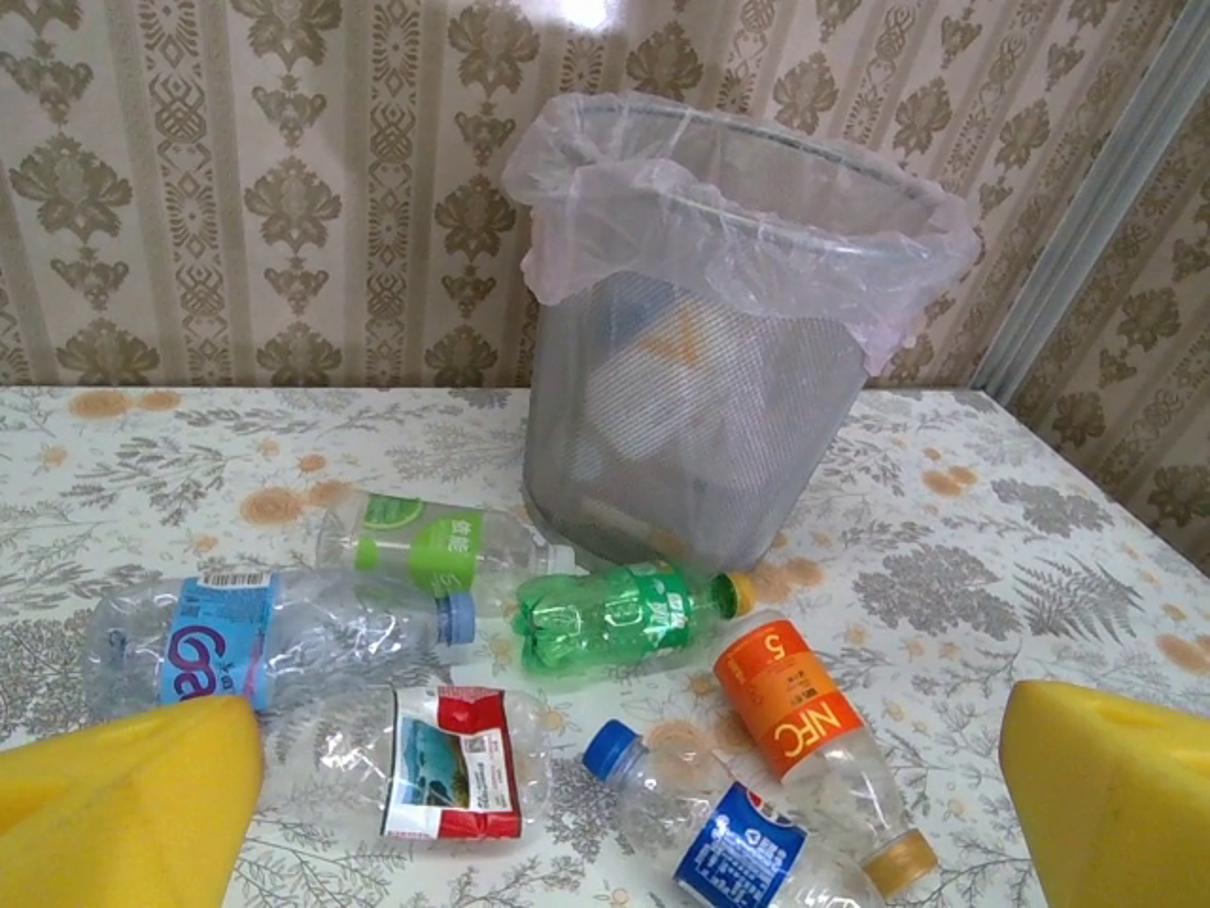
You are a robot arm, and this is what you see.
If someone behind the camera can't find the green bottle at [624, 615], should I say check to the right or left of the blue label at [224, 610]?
right
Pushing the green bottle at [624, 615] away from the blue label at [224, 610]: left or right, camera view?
right
